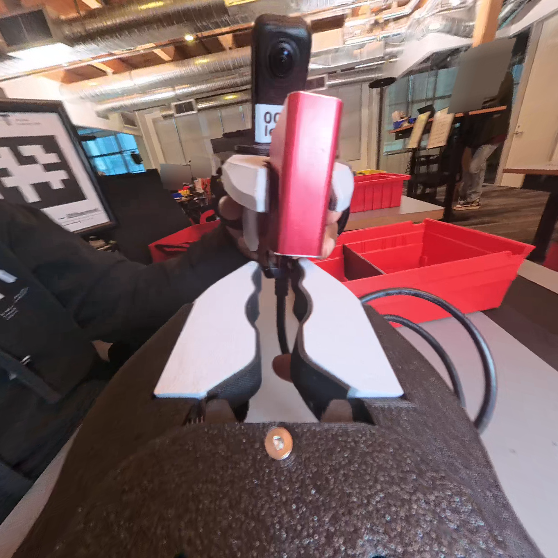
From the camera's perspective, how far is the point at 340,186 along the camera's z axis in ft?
0.361

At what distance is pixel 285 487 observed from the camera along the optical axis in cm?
4.3

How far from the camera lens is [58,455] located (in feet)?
0.829

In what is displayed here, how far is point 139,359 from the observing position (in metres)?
0.072

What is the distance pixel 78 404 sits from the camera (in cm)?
29.3

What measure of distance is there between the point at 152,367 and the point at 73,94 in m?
6.755

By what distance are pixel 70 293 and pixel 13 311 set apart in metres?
0.057

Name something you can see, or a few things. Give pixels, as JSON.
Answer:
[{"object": "black cable", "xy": [282, 317]}]

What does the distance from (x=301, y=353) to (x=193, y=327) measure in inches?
1.54

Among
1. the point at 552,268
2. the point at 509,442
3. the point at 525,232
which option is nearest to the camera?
the point at 509,442

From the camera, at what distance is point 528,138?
13.063 feet

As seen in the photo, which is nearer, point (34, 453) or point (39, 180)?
point (34, 453)

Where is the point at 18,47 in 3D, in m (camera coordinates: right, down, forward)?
(-3.099, -2.760, 2.788)

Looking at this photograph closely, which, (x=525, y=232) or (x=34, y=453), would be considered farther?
(x=525, y=232)

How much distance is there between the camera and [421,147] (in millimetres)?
2678

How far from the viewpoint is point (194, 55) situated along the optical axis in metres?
4.420

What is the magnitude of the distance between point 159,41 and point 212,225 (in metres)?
3.540

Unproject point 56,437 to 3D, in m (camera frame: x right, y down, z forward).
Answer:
(-0.247, 0.175, 0.260)
